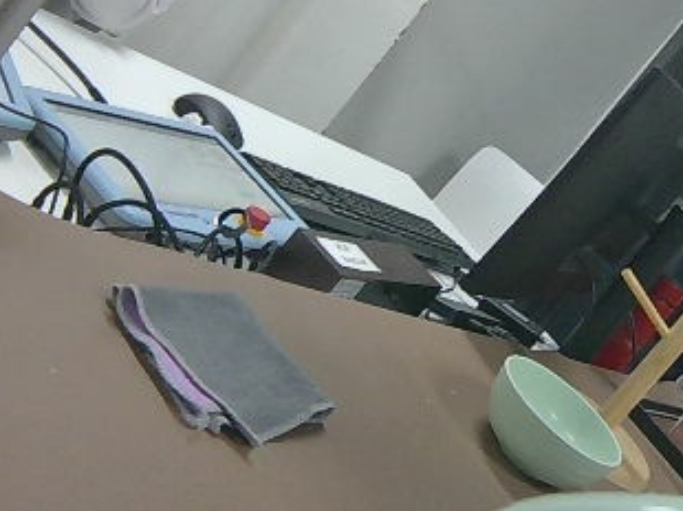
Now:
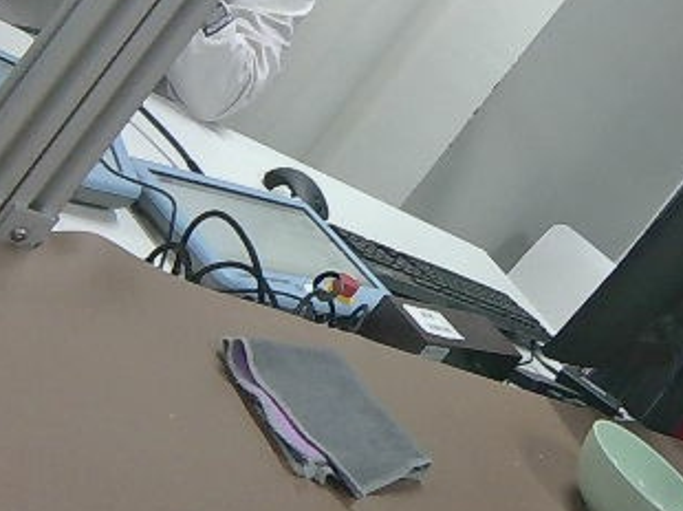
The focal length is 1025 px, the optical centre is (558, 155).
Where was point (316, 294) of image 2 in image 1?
[221, 230]
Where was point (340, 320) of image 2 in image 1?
[249, 254]
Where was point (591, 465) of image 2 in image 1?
[502, 402]
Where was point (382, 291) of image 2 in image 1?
[296, 223]
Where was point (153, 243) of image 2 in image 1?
[47, 178]
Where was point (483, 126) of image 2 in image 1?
[410, 48]
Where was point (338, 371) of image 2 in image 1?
[238, 314]
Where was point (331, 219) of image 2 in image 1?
[245, 147]
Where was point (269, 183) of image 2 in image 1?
[180, 110]
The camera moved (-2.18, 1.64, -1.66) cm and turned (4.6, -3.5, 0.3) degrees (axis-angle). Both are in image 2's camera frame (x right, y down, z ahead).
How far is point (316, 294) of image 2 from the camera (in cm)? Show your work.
In image 1: (221, 230)
Lens distortion: small
Corrected for the turn = (221, 230) rotated by (-4.6, 3.5, -0.3) degrees = (287, 313)
Shift in x = 287 - 316 = -29 px
Pixels from centre = 287 - 558 = -271 px
Depth = (focal length * move right - pixels from centre * move ahead) / shift = (1025 * (-2.18) - (-271) * (-1.66)) / (-29) = (-2234.5 - 449.86) / (-29) = -2684.36 / (-29) = 92.6 cm
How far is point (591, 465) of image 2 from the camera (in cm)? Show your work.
In image 1: (502, 402)
Lens distortion: small
Corrected for the turn = (502, 402) rotated by (-4.6, 3.5, -0.3) degrees = (566, 491)
Shift in y = 491 - 465 = 26 px
Pixels from centre = 491 - 155 = 336 px
Depth = (focal length * move down - pixels from centre * move ahead) / shift = (1025 * 1.64 - 336 * (-1.66)) / 26 = (1681 - (-557.76)) / 26 = 2238.76 / 26 = 86.1 cm
